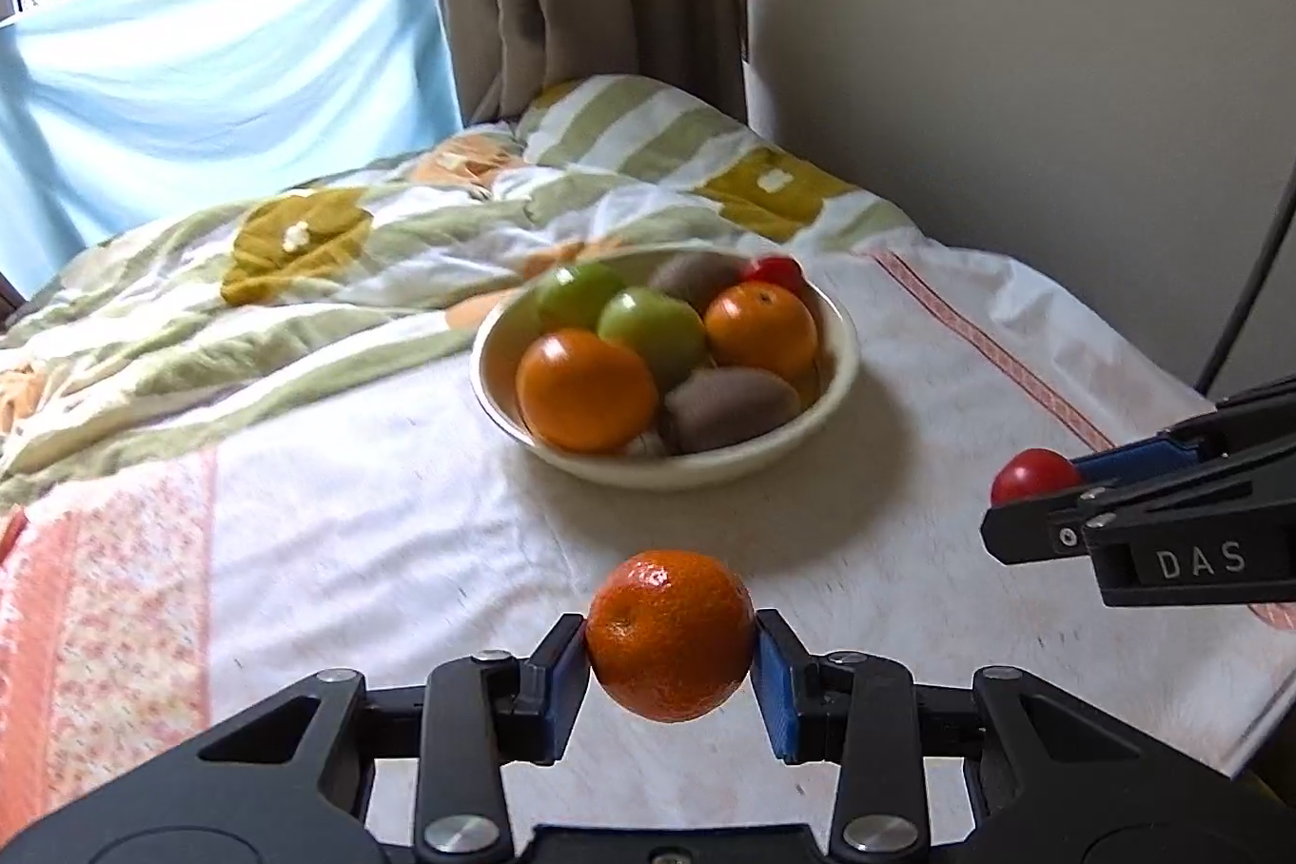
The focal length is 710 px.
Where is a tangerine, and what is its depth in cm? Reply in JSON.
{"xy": [669, 622], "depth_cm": 13.1}
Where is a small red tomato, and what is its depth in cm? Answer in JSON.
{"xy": [1039, 472], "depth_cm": 19.3}
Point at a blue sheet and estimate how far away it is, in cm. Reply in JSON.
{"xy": [278, 55], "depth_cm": 113.2}
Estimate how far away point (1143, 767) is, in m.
0.06
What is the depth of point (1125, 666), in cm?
24.7
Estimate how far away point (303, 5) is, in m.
1.09
